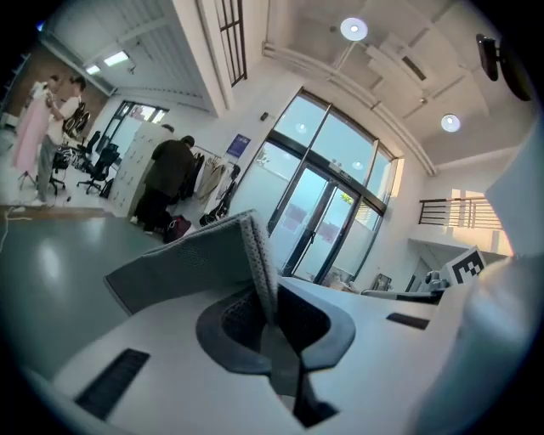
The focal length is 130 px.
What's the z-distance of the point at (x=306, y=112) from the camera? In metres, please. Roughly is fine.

2.74 metres

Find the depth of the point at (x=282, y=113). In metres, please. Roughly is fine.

2.59 metres

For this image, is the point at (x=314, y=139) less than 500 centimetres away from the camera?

yes

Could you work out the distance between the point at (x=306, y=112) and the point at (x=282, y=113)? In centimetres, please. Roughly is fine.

69 centimetres

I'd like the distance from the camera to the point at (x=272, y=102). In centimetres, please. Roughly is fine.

232 centimetres

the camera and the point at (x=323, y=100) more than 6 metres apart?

no

